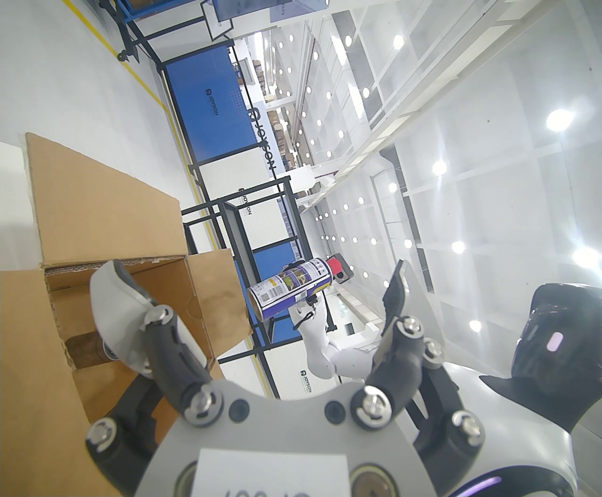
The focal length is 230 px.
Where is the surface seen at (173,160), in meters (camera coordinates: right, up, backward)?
(-1.335, 1.073, -2.582)

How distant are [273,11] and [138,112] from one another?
221.2 cm

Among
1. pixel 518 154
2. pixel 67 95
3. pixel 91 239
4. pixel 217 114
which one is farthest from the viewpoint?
pixel 518 154

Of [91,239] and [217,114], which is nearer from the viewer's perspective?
[91,239]

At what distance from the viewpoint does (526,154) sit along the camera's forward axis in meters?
3.408

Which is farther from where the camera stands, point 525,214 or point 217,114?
point 525,214

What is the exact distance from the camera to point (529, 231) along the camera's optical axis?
3574 millimetres

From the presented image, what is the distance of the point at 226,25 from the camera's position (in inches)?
91.45

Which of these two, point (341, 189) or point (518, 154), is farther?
point (341, 189)

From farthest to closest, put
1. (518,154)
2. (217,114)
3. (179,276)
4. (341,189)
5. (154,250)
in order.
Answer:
1. (341,189)
2. (518,154)
3. (217,114)
4. (179,276)
5. (154,250)

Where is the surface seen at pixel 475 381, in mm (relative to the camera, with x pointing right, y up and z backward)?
(351, -241, -397)

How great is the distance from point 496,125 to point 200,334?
18.186ft

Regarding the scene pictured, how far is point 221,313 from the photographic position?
51.5 cm

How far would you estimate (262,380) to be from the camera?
10.726 feet

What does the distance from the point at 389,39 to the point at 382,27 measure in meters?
0.273

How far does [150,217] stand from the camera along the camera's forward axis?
1.136 feet

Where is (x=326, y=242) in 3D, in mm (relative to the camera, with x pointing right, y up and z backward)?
(1239, 337, -7197)

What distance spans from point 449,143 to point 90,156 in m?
5.651

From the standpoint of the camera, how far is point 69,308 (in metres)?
0.338

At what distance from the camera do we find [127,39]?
1965 mm

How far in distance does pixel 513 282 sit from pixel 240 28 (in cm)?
595.5

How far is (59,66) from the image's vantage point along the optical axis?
3.964ft

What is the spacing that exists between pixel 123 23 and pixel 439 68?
15.757ft
